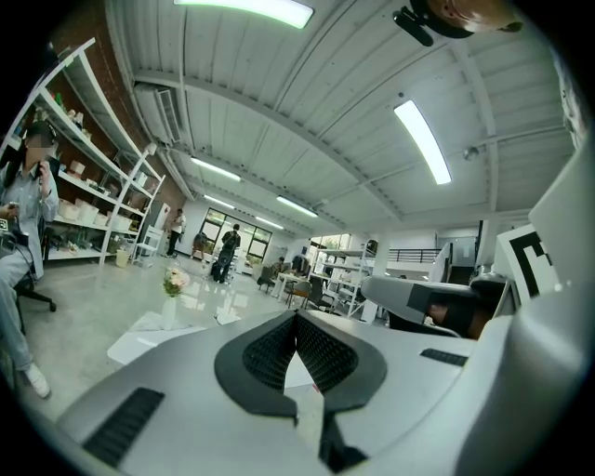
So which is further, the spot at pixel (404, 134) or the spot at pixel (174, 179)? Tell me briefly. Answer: Looks like the spot at pixel (174, 179).
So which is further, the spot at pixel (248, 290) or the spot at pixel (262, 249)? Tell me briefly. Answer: Looks like the spot at pixel (262, 249).
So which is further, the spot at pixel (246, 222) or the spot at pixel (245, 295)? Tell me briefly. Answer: Looks like the spot at pixel (246, 222).
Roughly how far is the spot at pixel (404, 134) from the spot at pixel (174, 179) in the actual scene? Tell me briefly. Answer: About 6.32m.
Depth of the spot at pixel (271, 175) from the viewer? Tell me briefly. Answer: Looks like 3.17m.
